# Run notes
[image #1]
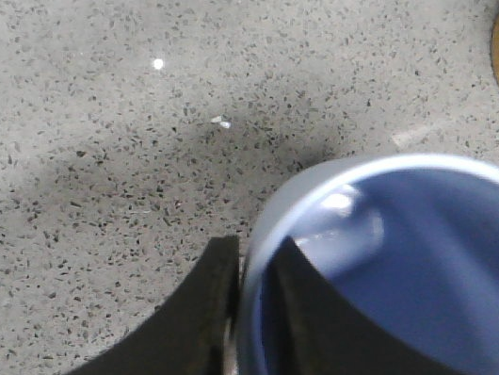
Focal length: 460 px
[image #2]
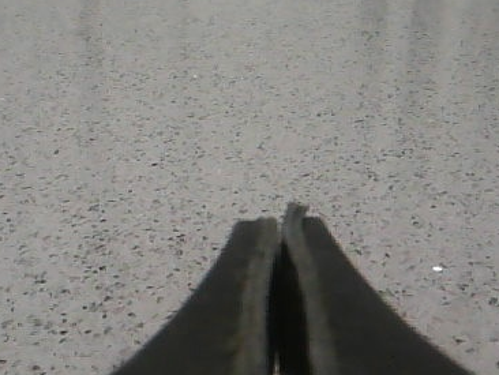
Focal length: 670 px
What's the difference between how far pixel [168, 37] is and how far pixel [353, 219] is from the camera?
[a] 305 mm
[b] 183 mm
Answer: [b]
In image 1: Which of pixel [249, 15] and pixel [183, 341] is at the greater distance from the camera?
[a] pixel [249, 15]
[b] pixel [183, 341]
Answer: [a]
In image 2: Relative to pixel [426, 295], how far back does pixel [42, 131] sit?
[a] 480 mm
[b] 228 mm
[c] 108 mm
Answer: [c]
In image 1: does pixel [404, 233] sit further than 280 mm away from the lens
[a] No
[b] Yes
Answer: [a]
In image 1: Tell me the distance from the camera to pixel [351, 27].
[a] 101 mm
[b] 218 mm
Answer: [b]
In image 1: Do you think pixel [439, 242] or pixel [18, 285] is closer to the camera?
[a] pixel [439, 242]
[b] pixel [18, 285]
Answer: [a]
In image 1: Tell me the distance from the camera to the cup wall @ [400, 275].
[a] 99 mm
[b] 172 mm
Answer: [b]
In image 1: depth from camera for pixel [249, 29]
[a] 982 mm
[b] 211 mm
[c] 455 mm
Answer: [b]
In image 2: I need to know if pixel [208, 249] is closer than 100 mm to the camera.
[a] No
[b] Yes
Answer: [a]
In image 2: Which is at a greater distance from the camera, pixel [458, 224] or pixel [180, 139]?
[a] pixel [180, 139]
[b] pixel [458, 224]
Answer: [a]
